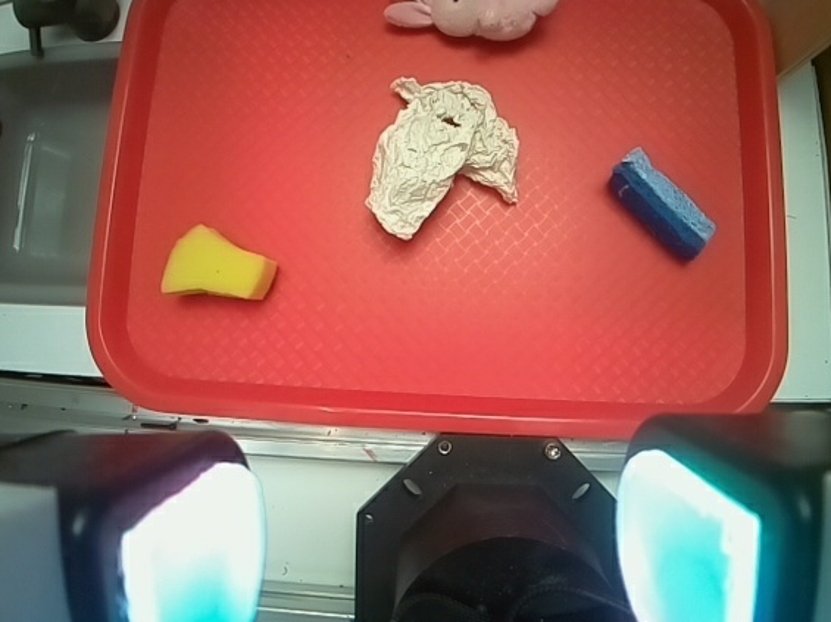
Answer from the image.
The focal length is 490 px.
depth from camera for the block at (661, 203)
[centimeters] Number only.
28.5

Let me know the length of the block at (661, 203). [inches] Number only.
2.9

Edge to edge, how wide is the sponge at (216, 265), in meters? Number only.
0.036

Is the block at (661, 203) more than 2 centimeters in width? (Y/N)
Y

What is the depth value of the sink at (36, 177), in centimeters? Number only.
32.1

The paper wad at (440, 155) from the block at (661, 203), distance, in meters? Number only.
0.135

